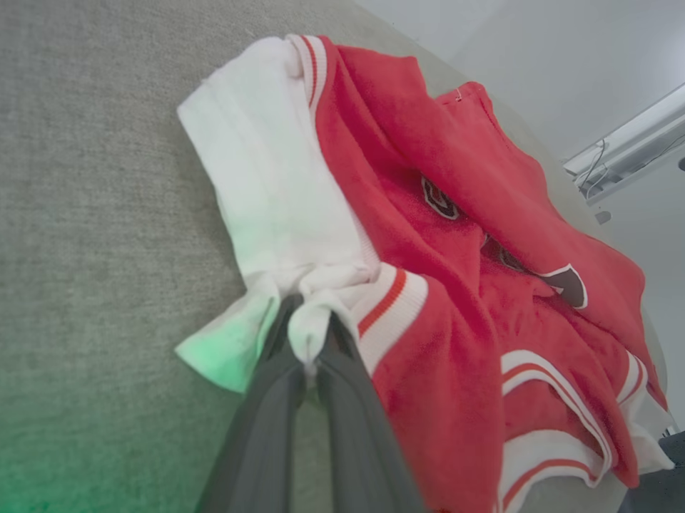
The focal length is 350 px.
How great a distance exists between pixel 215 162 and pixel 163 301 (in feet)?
0.125

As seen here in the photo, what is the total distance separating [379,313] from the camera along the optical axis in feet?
0.318

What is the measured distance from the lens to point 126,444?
0.068 meters

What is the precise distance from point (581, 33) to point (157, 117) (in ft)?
3.106

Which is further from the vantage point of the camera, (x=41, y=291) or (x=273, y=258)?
(x=273, y=258)

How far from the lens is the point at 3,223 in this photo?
6.8cm

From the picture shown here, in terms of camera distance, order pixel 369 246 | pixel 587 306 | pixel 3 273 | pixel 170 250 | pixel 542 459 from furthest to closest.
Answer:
pixel 587 306 → pixel 542 459 → pixel 369 246 → pixel 170 250 → pixel 3 273

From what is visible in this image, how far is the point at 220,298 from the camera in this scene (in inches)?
3.52

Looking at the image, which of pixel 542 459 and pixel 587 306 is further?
pixel 587 306

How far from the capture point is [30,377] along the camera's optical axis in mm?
62

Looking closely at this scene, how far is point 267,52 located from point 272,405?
0.091 metres

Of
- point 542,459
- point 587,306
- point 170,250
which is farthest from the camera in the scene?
point 587,306

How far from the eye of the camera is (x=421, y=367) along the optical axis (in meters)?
0.101

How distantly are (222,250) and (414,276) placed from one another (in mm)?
56

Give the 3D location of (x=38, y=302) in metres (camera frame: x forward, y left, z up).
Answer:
(0.066, 0.063, -0.010)

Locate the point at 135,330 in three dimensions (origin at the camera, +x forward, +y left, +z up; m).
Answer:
(0.075, 0.047, -0.017)

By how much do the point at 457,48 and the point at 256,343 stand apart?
74.7cm

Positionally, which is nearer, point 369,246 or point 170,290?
point 170,290

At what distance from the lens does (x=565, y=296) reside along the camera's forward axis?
0.659 feet

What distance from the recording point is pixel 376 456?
56mm

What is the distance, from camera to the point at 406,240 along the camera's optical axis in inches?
4.74

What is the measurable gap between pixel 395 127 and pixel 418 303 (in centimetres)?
7.3

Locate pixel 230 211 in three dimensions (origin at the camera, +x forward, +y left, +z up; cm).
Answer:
(9.1, 3.0, 1.2)
